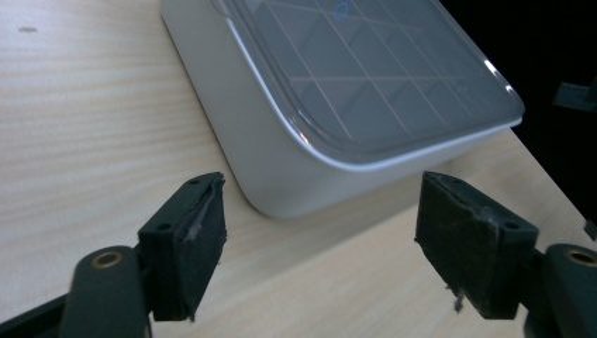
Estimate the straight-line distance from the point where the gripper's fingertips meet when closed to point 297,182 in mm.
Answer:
50

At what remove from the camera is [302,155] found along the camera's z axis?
0.473 feet

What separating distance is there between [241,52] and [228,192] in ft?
0.28

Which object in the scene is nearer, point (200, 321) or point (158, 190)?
point (200, 321)

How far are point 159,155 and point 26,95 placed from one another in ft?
0.25

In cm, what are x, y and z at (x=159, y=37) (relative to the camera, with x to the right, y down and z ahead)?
(-11.0, -10.4, 24.0)

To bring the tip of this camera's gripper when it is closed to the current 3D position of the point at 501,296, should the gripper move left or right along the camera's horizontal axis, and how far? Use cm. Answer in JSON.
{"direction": "right", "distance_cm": 3.7}

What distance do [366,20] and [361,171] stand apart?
0.21m

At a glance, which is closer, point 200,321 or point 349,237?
point 200,321

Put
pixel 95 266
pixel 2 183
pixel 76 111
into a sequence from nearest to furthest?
1. pixel 95 266
2. pixel 2 183
3. pixel 76 111

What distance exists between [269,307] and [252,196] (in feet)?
0.21

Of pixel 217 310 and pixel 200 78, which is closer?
pixel 217 310

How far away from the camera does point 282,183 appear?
16.9 centimetres

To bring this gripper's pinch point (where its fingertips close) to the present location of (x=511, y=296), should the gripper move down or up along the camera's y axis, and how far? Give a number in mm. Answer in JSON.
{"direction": "down", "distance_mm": 22}

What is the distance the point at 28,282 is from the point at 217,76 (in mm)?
138

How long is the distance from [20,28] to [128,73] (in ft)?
0.20

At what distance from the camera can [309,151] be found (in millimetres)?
140

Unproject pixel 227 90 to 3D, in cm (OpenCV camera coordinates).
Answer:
(-4.3, -4.7, 18.3)

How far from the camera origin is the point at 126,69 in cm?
20.9

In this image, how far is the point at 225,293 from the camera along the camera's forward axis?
0.17m

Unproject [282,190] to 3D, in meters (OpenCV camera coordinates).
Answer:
(-0.009, 0.012, 0.174)

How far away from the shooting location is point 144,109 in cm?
20.0

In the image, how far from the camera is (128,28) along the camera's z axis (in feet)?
0.75

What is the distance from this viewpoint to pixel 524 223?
6.7 centimetres

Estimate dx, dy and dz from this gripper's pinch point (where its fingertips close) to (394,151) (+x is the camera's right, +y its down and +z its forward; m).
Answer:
(0.045, -0.018, 0.061)

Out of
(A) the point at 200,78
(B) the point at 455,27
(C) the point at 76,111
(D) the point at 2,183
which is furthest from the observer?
(B) the point at 455,27

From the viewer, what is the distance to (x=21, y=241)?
0.14 meters
